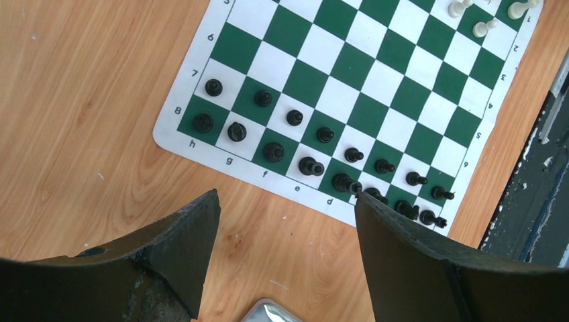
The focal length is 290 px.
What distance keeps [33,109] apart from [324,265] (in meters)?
0.306

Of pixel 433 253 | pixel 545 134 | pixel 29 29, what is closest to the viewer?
pixel 433 253

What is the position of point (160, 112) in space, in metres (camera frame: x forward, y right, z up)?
(0.264, -0.118, 0.047)

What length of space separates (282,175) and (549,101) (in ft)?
1.135

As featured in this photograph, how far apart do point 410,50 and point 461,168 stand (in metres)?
0.146

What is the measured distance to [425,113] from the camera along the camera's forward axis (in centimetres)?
31.8

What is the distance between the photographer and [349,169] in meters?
0.305

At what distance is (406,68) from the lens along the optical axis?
308mm

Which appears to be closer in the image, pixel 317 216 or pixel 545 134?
pixel 317 216

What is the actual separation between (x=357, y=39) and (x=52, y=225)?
33.7 centimetres

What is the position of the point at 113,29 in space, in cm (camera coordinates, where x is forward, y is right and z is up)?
(25.2, -15.4, 11.8)

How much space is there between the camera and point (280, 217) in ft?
0.971

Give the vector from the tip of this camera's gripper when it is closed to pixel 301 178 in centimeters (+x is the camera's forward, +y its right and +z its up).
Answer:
(14.6, 1.4, 0.2)

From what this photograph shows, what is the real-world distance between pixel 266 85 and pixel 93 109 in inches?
6.10

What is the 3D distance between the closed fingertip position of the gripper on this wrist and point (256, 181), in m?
0.141

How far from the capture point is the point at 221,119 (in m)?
0.275

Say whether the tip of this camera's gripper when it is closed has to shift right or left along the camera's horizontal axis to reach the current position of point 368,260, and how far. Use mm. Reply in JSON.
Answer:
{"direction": "right", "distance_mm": 36}

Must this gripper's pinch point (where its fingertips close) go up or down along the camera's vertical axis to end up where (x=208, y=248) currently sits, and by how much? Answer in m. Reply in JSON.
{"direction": "down", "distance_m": 0.020}

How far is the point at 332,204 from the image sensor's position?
304 millimetres

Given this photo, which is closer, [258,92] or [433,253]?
[433,253]

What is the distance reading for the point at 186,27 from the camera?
0.264 m

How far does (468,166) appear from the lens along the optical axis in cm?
33.4

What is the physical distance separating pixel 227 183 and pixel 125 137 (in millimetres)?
100

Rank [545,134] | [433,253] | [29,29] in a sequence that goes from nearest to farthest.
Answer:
[433,253] → [29,29] → [545,134]

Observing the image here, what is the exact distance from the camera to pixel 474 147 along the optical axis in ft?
1.096

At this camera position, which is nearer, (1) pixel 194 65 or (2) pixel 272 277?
(1) pixel 194 65

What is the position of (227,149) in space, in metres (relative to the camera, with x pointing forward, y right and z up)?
(0.278, -0.059, 0.013)
